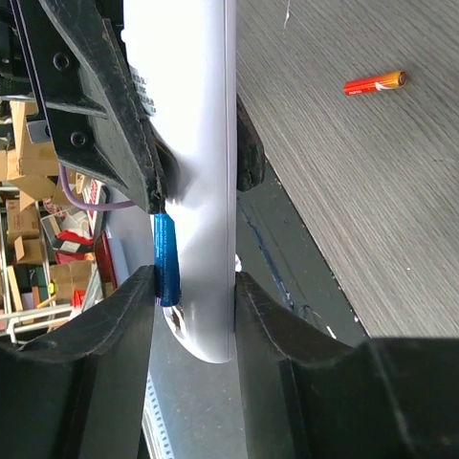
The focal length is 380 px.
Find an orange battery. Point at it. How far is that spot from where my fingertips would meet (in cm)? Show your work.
Where the fingertips would meet: at (194, 274), depth ≈ 14.9 cm
Orange battery: at (394, 80), depth ≈ 23.9 cm
Forward = object depth - fingertip depth = 23.9 - 14.9 = 9.0 cm
Right of the fingertips ≈ 12.7 cm
Down from the fingertips ≈ -11.4 cm
Total distance = sqrt(forward^2 + right^2 + down^2) = sqrt(9.0^2 + 12.7^2 + (-11.4)^2) = 19.3 cm
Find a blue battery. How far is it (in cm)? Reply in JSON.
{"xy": [164, 236], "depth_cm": 12.4}
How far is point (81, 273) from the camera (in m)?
2.885
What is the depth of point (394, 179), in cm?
25.4
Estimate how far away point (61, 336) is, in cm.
7.8
